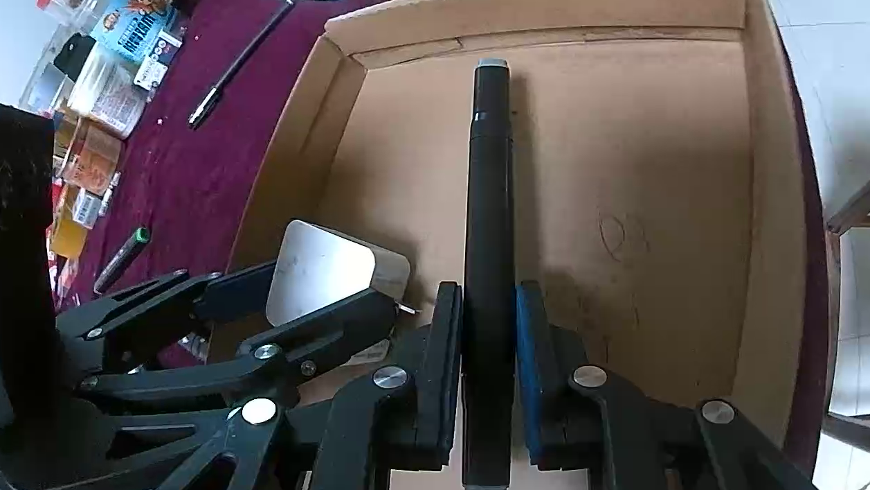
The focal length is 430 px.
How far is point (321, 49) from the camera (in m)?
0.210
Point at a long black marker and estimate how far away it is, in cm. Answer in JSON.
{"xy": [489, 219], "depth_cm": 12.9}
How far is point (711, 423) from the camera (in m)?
0.061
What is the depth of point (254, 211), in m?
0.185
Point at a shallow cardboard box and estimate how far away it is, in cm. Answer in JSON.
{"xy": [765, 162], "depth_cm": 11.1}
